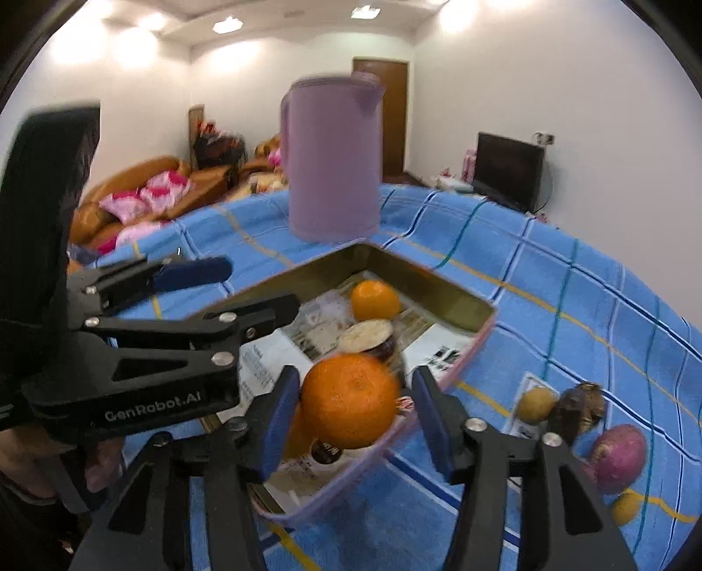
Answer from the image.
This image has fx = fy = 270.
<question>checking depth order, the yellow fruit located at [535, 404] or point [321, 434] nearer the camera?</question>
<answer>point [321, 434]</answer>
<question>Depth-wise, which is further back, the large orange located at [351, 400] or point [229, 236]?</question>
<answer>point [229, 236]</answer>
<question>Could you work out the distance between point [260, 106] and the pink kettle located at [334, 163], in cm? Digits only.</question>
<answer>424</answer>
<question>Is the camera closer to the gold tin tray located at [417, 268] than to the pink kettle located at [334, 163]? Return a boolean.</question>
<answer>True</answer>
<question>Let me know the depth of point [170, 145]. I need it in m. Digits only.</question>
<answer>2.66</answer>
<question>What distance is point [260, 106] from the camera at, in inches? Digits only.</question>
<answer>123</answer>
